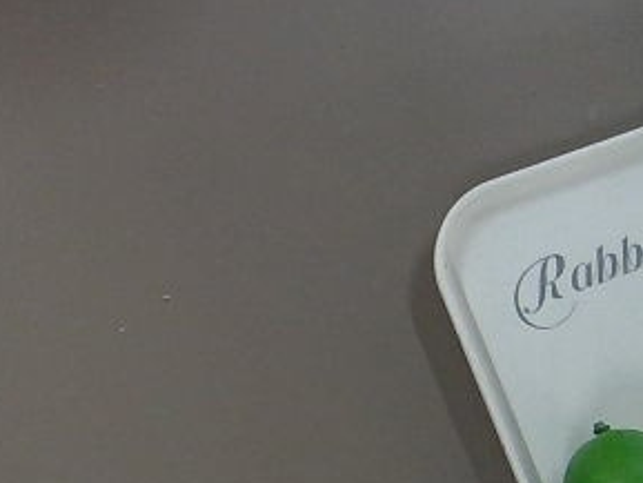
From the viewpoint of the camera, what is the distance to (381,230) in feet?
1.394

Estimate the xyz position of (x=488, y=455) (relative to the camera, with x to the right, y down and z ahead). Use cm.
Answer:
(6.5, 8.4, 41.2)

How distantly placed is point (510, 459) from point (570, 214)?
103mm

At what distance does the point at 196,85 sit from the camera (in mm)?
426

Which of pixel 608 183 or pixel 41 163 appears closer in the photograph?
pixel 41 163

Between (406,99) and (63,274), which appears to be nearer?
(63,274)

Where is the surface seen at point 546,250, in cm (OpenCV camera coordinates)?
(9.0, 0.4, 43.3)

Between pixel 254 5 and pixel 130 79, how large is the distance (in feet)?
0.201

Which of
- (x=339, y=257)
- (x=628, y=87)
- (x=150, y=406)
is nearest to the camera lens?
(x=150, y=406)

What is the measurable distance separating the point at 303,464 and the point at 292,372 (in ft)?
0.117

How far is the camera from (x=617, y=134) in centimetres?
45.1

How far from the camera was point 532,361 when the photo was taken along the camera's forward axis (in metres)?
0.422

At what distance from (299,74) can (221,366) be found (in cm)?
12.5

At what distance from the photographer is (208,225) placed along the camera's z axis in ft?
1.357

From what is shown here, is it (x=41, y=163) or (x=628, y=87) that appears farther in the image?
(x=628, y=87)

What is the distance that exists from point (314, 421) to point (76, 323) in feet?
0.330

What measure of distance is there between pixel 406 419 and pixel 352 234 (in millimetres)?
77

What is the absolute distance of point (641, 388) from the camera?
1.401ft

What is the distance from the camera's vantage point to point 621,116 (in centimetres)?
45.3

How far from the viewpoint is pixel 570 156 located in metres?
0.443

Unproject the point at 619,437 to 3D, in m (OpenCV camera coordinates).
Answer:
(0.107, 0.071, 0.386)

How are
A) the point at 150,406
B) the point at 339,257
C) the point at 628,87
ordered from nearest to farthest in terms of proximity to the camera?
the point at 150,406 → the point at 339,257 → the point at 628,87

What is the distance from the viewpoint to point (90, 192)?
409mm
